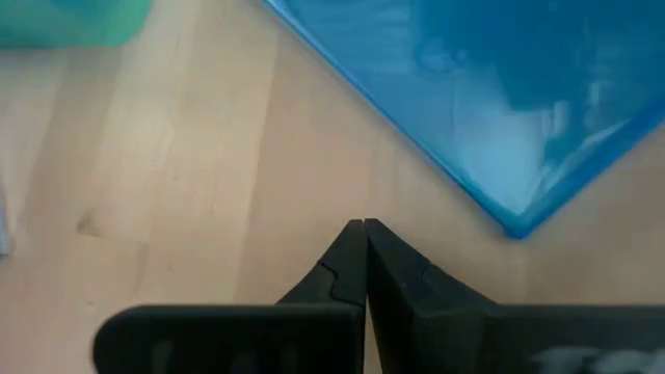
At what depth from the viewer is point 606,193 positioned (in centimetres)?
8.3

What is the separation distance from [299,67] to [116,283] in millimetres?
103

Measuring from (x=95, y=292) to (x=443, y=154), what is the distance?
0.13 m

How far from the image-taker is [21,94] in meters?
0.17

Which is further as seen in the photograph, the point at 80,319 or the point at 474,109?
the point at 80,319

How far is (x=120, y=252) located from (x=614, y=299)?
154mm

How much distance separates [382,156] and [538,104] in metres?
0.04

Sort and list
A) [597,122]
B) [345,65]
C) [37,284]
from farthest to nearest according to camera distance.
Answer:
[37,284], [345,65], [597,122]

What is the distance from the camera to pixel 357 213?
101mm

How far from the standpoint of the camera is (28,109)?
0.535 feet

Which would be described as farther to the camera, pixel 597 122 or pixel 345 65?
pixel 345 65

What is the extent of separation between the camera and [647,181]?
8.2 cm

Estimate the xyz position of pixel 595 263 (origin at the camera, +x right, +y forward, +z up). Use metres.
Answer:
(0.065, 0.081, -0.019)

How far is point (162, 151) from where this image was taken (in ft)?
0.43

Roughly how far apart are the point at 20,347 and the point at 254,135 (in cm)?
12.7

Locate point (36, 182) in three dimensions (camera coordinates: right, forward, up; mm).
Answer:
(-131, 148, 2)

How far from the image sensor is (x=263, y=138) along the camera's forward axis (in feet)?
0.38

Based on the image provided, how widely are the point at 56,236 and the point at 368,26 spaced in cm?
14.6

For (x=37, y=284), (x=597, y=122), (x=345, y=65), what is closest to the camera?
(x=597, y=122)

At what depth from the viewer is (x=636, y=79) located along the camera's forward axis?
86 millimetres

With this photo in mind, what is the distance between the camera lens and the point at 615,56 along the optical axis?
0.290 ft

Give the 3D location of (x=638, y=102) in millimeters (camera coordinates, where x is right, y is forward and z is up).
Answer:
(79, 85, 21)

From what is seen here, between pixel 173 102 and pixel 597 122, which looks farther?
pixel 173 102
